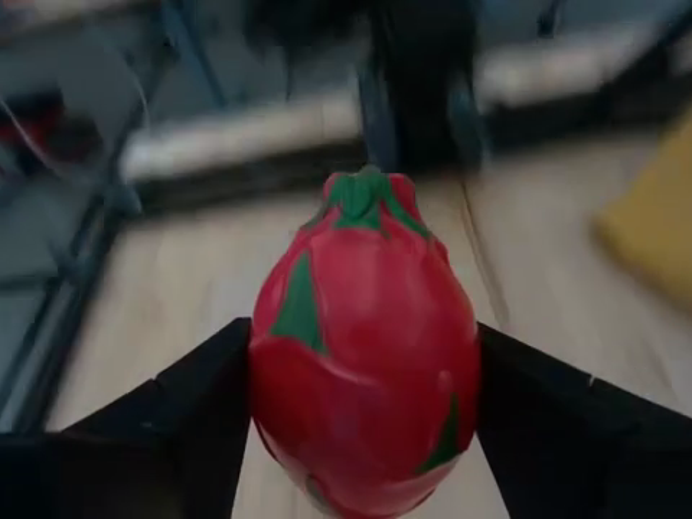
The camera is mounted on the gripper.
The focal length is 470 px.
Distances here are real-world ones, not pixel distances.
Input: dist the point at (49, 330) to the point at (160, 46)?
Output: Approx. 114.2 inches.
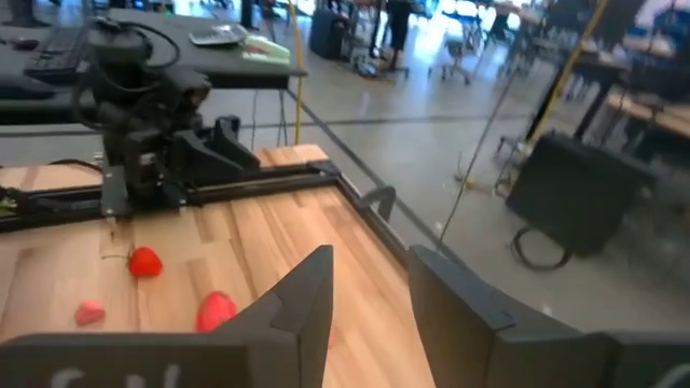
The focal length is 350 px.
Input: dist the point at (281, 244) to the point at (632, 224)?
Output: Approx. 111.4 inches.
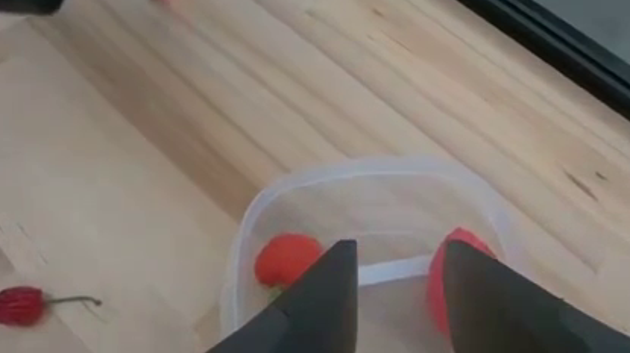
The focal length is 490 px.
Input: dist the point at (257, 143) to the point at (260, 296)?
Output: Approx. 4.4 inches.
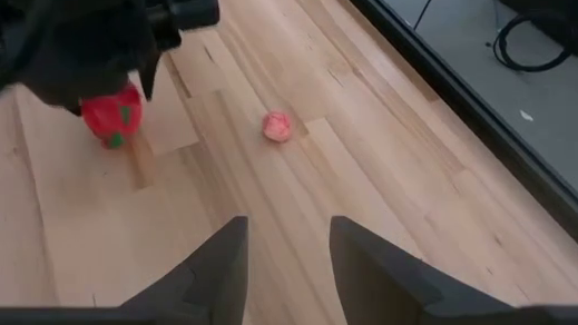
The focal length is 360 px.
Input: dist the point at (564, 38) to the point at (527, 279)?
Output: Approx. 85.5 inches.
